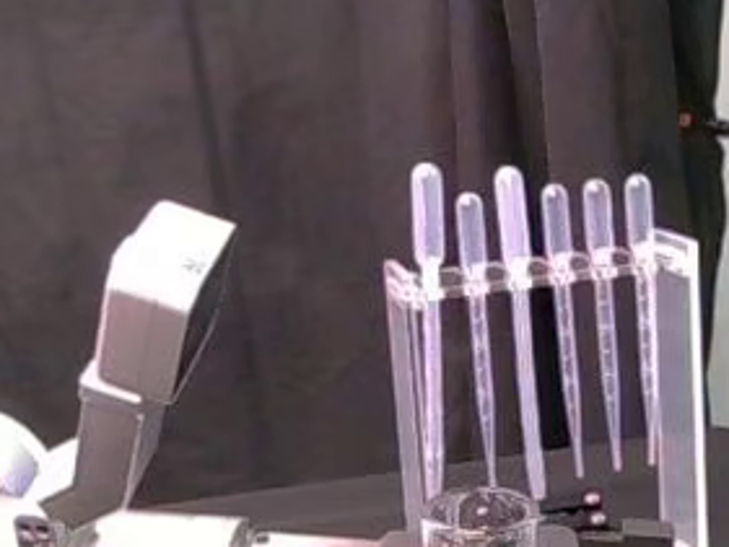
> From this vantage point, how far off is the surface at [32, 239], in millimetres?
1247 millimetres.
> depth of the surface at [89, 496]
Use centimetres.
33.0 centimetres.
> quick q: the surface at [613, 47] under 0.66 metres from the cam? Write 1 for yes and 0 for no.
0
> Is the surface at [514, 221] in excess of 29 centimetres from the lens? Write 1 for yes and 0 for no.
1
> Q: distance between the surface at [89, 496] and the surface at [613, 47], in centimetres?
65.0 centimetres.
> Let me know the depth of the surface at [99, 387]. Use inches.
11.6 inches.
